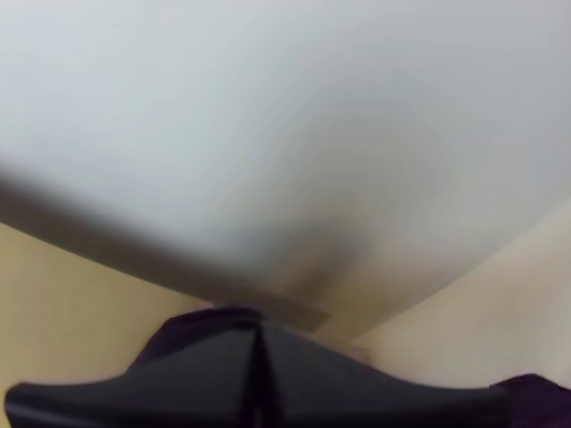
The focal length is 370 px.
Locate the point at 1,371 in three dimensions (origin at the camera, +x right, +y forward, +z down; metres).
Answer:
(-0.335, 0.315, 0.184)

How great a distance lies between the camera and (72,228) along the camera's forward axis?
2.345 ft

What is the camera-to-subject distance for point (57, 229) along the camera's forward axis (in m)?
0.708

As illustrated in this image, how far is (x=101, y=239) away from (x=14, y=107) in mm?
366

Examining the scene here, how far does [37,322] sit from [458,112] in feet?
2.643

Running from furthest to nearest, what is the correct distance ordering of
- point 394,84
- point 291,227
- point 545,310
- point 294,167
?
point 545,310
point 291,227
point 294,167
point 394,84

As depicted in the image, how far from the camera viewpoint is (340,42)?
538mm

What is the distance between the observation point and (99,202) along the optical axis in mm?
683

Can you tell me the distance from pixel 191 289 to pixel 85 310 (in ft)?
1.609

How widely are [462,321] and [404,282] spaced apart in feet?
1.000

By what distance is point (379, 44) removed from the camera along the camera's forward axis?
0.548m

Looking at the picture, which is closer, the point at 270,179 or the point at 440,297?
the point at 270,179

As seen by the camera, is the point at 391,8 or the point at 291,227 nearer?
the point at 391,8

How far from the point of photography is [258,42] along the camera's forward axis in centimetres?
51.9

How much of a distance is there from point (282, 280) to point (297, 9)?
2.256 feet

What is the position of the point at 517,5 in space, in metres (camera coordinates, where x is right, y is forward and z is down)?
(0.429, 0.500, -0.383)

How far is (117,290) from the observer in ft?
1.739

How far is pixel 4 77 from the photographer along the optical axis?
0.449 metres

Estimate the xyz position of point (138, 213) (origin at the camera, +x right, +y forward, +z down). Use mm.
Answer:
(-303, 725, -3)

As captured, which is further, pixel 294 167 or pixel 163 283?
pixel 163 283

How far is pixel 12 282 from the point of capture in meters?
0.396

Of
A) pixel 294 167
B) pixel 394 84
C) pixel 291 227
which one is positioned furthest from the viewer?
pixel 291 227

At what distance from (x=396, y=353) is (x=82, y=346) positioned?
3.778 feet
